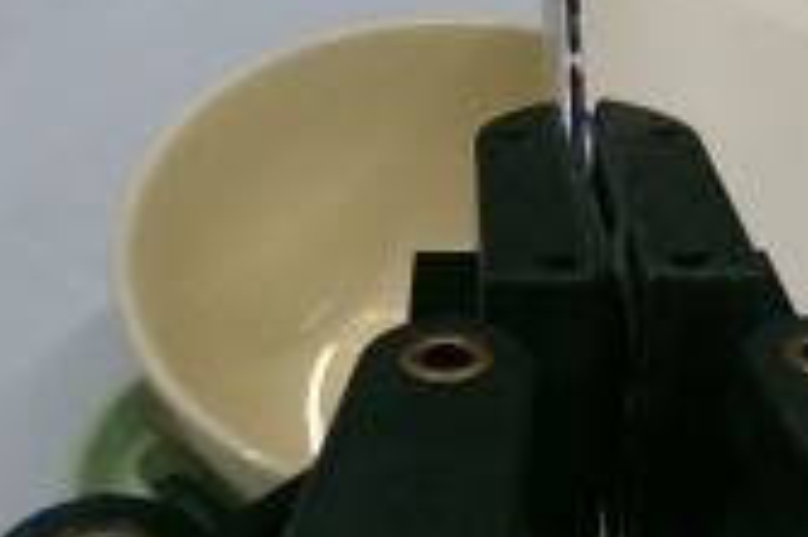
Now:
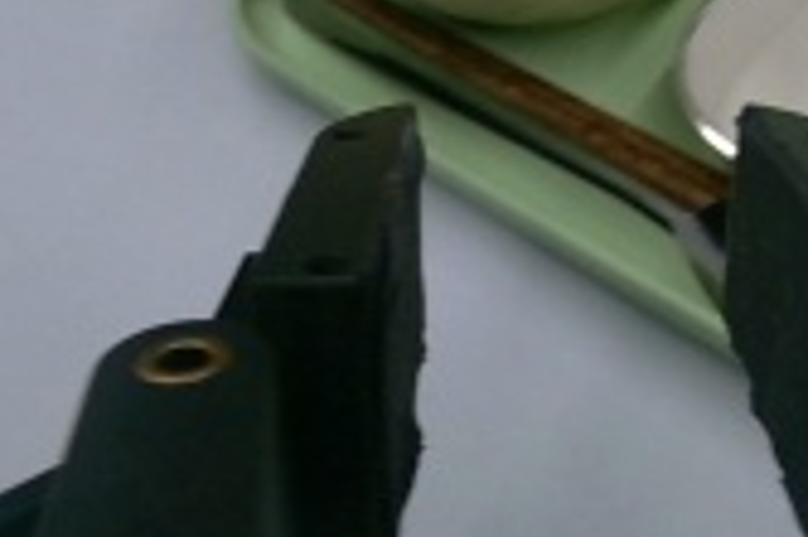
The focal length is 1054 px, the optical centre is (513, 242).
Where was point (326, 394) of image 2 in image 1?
on the gripper
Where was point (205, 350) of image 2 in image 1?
on the gripper
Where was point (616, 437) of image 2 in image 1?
out of view
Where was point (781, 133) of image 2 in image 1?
on the gripper
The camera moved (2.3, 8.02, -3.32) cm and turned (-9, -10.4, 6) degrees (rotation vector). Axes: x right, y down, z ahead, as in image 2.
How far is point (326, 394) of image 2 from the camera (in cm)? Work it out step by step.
Same point in image 1: it moves with the camera, so can't triangulate
Depth ≈ 8.3 cm
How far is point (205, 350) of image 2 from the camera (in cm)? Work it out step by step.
Same point in image 1: it moves with the camera, so can't triangulate
Depth ≈ 7.9 cm
